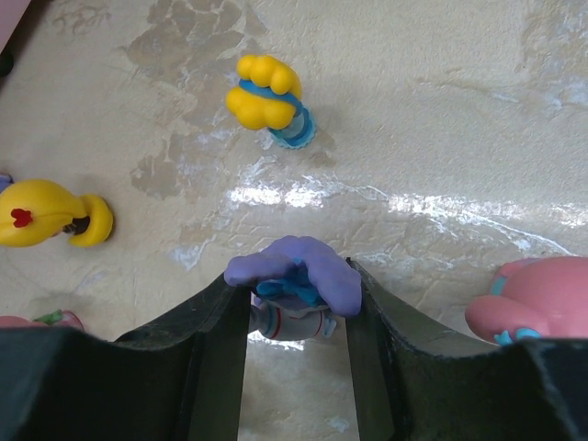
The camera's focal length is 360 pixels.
does point <522, 114> sit further than 0.06 metres away from the lens
=> yes
the depth at point <89, 237>, in meters? Leave out the unit.
=> 0.205
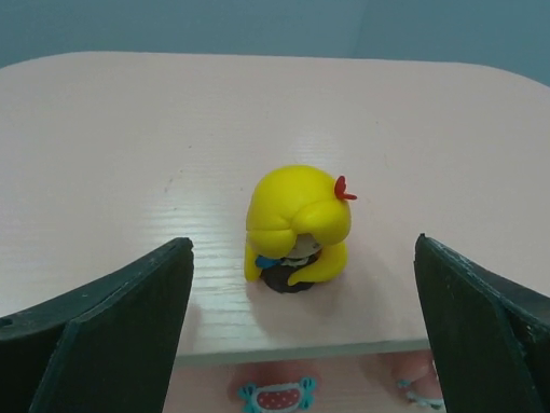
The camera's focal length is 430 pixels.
does point <3, 4> sit further than 0.7 metres away from the lens
=> no
the depth at point <345, 299>, in meters? Leave out the unit.
=> 0.170
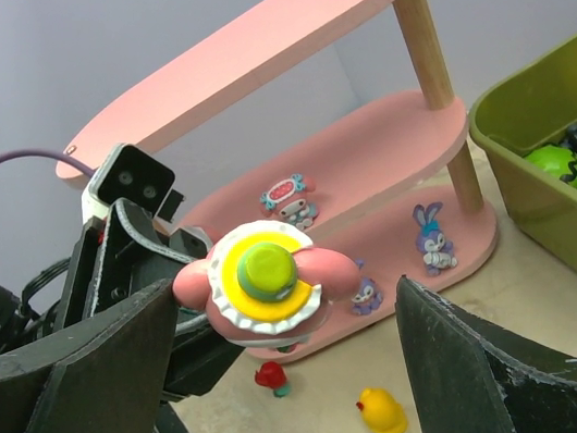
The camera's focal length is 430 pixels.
does point <46, 136> sit further than 0.3 metres away from the lens
=> yes
the depth at point <387, 210>, in meters? Leave out the unit.
=> 0.649
